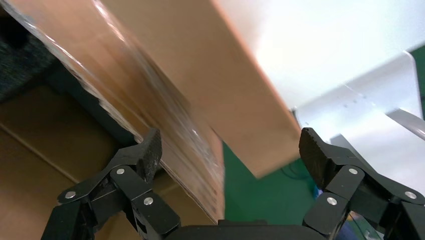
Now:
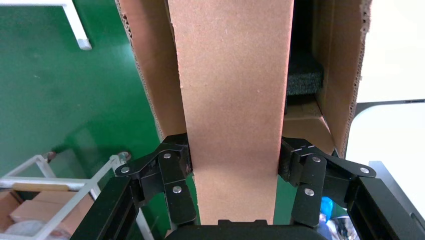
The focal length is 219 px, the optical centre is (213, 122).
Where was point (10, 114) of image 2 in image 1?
out of view
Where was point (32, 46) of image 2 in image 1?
out of view
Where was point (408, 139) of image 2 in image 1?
[346, 106]
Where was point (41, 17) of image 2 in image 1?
out of view
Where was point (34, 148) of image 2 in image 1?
out of view
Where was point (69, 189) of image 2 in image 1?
out of view
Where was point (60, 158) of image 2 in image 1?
out of view
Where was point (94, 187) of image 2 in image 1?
out of view
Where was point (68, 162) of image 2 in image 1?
out of view
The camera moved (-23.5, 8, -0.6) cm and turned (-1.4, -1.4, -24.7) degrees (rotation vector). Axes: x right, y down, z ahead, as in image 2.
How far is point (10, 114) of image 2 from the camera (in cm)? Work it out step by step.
Same point in image 1: out of view, so can't triangulate
Depth by eye ≈ 200.9 cm
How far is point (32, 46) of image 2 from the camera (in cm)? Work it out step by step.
Same point in image 1: out of view, so can't triangulate
Depth by eye ≈ 158.8 cm
